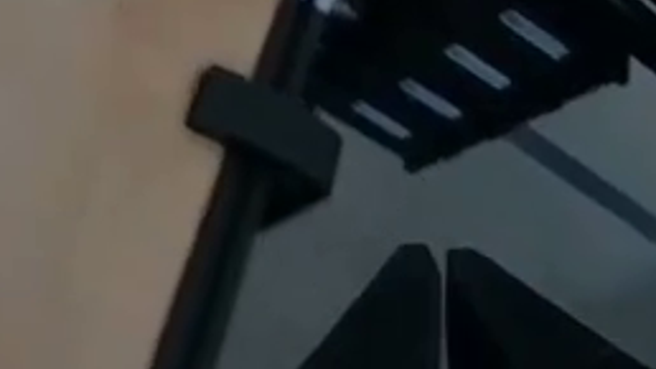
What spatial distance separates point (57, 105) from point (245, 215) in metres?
0.072

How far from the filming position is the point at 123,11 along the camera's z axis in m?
0.289

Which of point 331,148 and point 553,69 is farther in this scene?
point 553,69

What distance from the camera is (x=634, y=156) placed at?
196.0 cm

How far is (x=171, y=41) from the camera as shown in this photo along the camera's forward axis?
29.7 centimetres

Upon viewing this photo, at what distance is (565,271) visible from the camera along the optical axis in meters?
1.681

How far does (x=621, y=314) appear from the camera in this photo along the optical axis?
5.708ft

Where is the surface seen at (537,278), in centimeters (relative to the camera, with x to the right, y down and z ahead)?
(41.7, 18.6, 162.5)

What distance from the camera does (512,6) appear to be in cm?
45.0

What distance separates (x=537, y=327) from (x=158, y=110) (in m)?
0.222

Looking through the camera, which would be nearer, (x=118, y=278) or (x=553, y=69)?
(x=118, y=278)

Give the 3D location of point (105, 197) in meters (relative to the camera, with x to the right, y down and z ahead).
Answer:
(-0.070, 0.004, 0.262)

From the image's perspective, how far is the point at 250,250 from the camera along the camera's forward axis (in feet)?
0.942

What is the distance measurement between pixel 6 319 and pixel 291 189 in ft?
0.361

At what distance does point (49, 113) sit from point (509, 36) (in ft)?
0.945

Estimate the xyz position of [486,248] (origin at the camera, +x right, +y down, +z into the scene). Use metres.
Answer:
(0.305, 0.121, 1.573)

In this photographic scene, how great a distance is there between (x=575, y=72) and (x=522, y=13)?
55 millimetres

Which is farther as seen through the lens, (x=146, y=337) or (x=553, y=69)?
(x=553, y=69)

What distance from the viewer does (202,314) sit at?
26.8 centimetres

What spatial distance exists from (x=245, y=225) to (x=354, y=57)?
0.252 metres

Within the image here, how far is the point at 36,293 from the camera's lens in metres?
0.241
